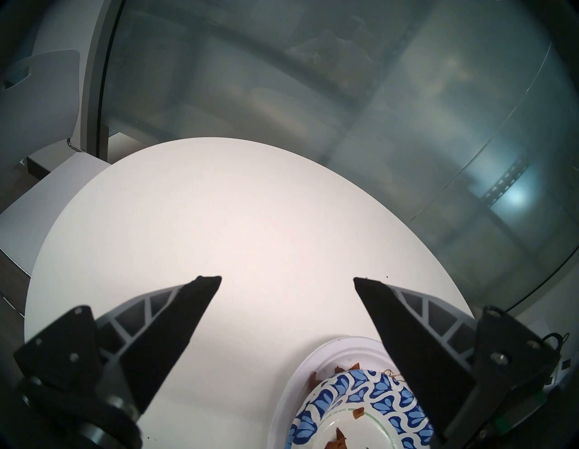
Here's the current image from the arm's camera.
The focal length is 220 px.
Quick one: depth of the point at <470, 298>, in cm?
125 cm.
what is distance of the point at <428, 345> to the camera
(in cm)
6 cm.
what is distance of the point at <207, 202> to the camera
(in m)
0.36 m.
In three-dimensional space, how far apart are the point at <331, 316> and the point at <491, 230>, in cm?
110 cm.
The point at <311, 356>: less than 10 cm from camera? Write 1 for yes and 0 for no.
0
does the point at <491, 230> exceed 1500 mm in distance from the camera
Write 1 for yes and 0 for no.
0
